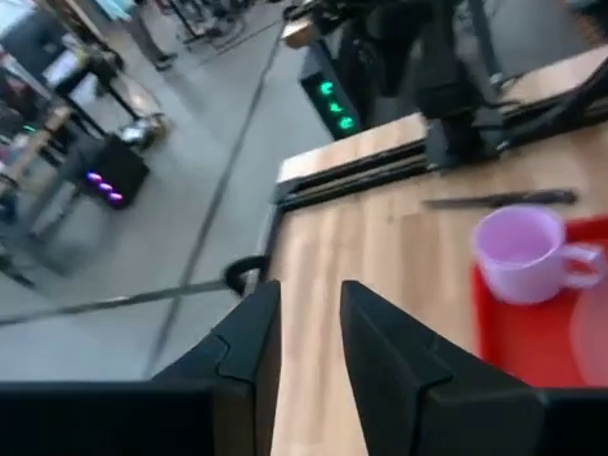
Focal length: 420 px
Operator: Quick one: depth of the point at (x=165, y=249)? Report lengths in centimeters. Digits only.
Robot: 287.7
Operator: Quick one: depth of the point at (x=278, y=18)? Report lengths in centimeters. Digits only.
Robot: 515.0
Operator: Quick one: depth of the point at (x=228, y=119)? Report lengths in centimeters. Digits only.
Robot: 391.5
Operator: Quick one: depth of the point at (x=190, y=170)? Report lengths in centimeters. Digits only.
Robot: 357.4
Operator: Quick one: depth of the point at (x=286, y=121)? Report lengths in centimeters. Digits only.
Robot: 325.5
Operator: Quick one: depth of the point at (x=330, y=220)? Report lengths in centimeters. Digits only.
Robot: 80.4
